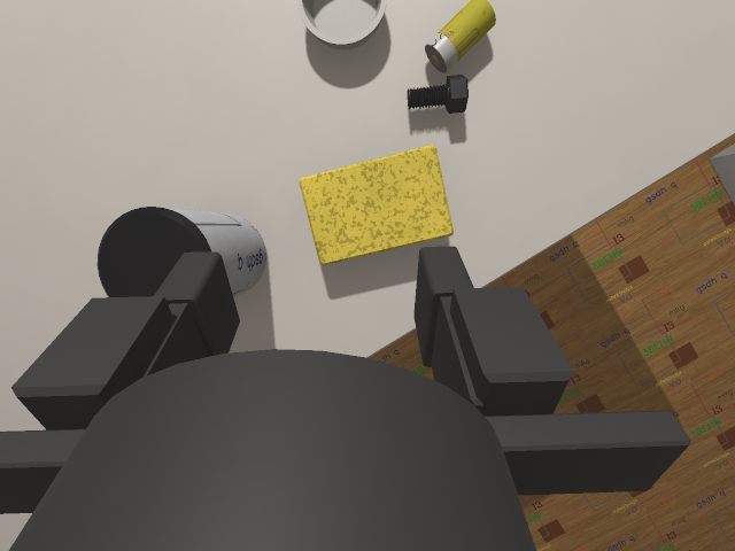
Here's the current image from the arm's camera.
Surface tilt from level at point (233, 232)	90°
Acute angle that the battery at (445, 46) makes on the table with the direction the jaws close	42°
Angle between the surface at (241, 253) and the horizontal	90°
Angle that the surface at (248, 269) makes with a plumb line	0°
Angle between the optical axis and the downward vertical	8°
